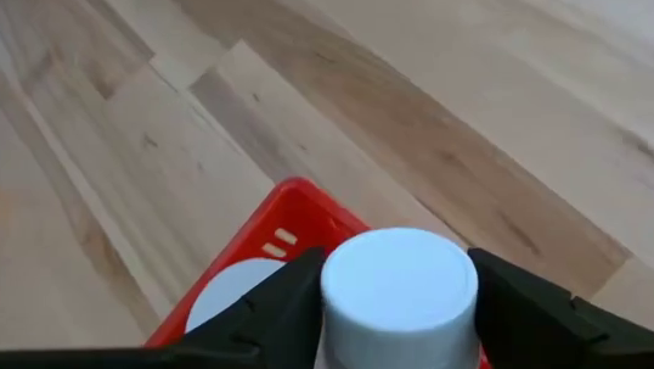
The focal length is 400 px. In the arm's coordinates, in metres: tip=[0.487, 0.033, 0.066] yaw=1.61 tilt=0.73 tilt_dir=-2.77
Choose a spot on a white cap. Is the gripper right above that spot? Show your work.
White cap: at (400, 285)
Going straight down, the gripper lands at: (400, 261)
Gap right in the image ≈ 0.005 m
Gap up in the image ≈ -0.009 m
Image right, in the arm's axes = (cos(yaw), sin(yaw)) = (cos(1.61), sin(1.61)) = (-0.039, 0.999)
Image up, in the arm's axes = (-sin(yaw), cos(yaw)) = (-0.999, -0.039)
Move = gap right * image right + gap up * image up = 0.005 * (-0.039, 0.999) + (-0.009) * (-0.999, -0.039) = (0.009, 0.005) m
Target = tip + move = (0.487, 0.033) + (0.009, 0.005) = (0.496, 0.038) m
Distance to move = sqrt(0.009^2 + 0.005^2) = 0.010 m
Lined up (within 0.02 m)? 0.010 < 0.02, so yes
